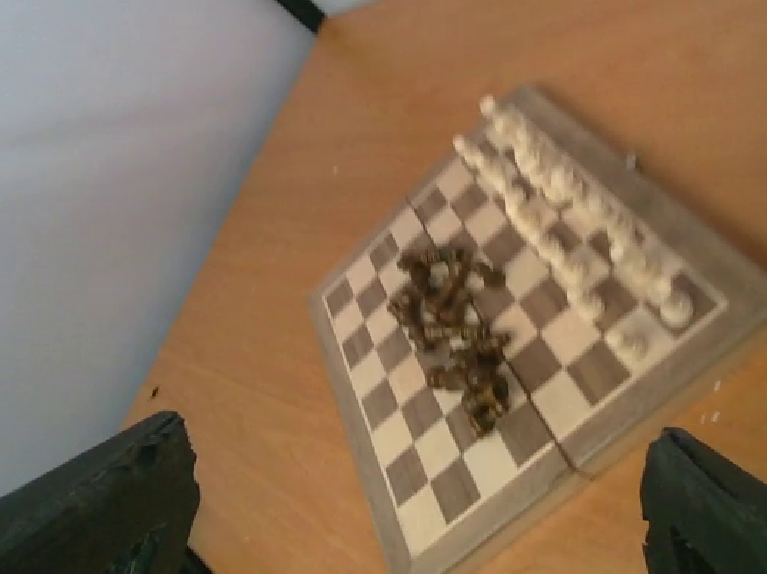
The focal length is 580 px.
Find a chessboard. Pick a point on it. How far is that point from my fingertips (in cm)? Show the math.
Where the fingertips would meet: at (424, 442), depth ≈ 9.6 cm
Chessboard: at (627, 303), depth ≈ 33.9 cm
Ahead = object depth - fingertip depth = 33.9 - 9.6 = 24.3 cm
Right of the fingertips ≈ 12.3 cm
Down from the fingertips ≈ 0.2 cm
Distance = √(ahead² + right² + down²) = √(24.3² + 12.3² + 0.2²) = 27.2 cm
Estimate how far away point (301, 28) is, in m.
0.955
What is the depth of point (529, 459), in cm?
33.6
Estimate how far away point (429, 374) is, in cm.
39.9
